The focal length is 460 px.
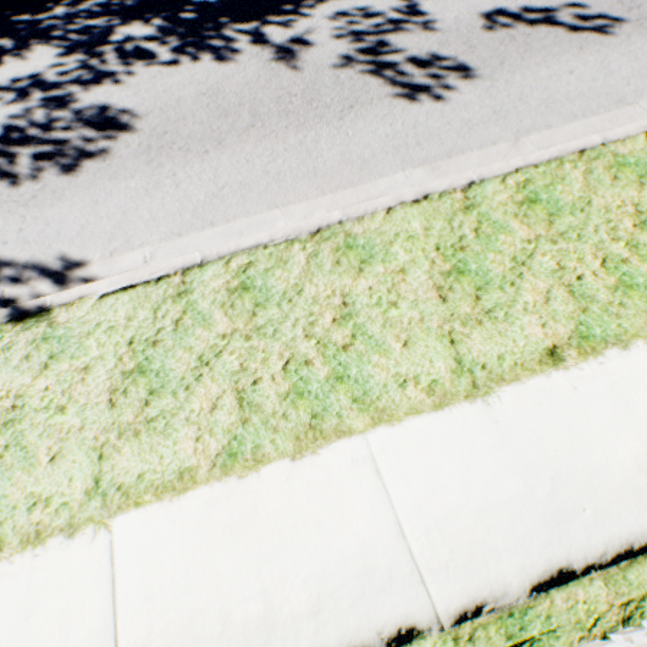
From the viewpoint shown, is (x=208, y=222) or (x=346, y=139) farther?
(x=346, y=139)

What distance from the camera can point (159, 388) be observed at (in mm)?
3458

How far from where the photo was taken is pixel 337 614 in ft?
8.53

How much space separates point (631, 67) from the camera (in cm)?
535

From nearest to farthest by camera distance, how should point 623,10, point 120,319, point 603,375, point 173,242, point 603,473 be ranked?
point 603,473, point 603,375, point 120,319, point 173,242, point 623,10

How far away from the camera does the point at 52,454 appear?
3.23m

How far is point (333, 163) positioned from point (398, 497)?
3415 millimetres

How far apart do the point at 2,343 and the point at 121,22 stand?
225 inches

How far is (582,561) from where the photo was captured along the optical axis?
2.66 m

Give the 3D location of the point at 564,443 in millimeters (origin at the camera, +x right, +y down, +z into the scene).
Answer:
(1566, 782, 3026)

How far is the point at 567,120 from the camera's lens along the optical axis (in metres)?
4.94

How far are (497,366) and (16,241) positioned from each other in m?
4.68

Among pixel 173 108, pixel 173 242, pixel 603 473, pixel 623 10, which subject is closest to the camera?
pixel 603 473

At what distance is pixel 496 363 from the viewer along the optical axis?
336cm

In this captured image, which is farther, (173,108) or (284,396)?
(173,108)

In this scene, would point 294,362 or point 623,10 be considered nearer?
point 294,362

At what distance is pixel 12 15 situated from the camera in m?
7.45

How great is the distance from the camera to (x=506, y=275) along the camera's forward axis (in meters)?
3.77

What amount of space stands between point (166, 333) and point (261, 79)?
379 cm

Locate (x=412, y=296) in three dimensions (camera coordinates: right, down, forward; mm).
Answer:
(718, -217, 3736)

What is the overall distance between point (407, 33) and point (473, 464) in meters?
5.65

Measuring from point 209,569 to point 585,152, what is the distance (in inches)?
189

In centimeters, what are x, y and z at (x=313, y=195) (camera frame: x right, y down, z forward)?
(-10, -128, 463)
